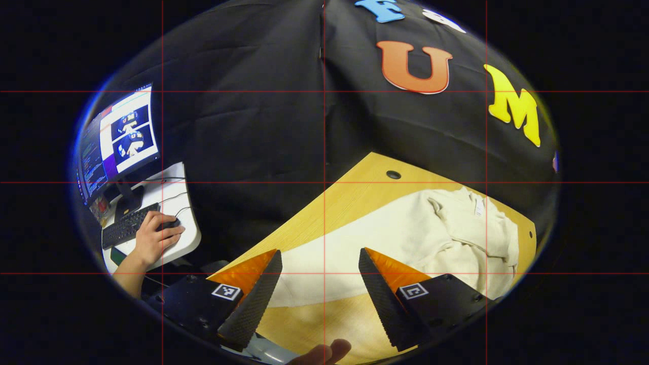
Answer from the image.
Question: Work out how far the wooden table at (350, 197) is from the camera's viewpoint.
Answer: 42.1 centimetres

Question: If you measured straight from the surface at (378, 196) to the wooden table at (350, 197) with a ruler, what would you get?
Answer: 8.2 centimetres

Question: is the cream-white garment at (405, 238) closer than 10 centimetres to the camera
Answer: No

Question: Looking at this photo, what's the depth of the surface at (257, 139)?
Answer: 62.8 centimetres

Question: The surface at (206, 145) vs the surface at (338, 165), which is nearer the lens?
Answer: The surface at (206, 145)

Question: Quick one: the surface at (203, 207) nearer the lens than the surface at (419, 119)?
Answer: No

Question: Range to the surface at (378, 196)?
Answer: 42.8 centimetres

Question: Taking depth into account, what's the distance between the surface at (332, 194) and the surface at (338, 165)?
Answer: 45.1 centimetres

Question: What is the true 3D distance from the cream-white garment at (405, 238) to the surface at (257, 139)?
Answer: 66.5 centimetres

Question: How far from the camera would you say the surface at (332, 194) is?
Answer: 43.3 centimetres

